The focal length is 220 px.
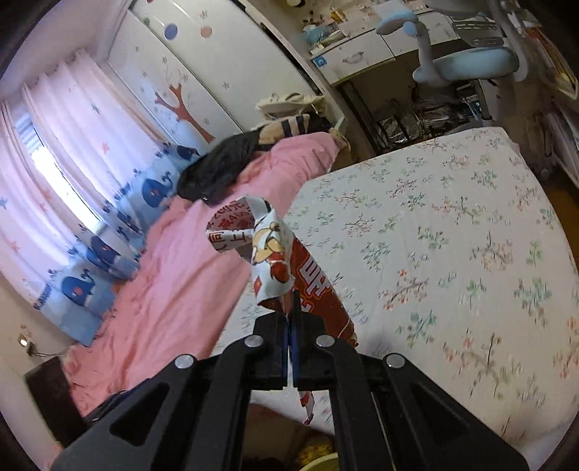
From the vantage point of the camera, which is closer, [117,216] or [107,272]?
[107,272]

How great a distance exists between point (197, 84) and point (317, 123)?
3.102 ft

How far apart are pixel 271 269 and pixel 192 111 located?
172.6 centimetres

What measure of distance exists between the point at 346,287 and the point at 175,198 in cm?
146.1

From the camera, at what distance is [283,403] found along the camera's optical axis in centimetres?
20.0

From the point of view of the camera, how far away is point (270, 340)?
81mm

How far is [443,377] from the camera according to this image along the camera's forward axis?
12.6 centimetres

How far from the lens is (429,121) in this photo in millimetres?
1041

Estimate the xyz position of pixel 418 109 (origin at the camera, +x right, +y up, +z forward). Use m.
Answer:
(0.840, 0.868, 1.067)

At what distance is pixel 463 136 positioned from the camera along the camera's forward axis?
0.979 feet

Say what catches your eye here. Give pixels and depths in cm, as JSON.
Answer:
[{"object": "crumpled snack wrapper", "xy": [279, 267], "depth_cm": 9.6}]

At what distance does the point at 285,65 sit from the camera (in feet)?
3.071

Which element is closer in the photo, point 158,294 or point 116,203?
point 158,294

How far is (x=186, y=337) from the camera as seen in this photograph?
34.5cm

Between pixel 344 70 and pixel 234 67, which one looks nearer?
pixel 344 70

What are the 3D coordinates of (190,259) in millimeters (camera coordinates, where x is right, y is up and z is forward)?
(-236, -39, 501)

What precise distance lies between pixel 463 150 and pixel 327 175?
32.9cm

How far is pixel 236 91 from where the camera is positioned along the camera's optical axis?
1145 millimetres
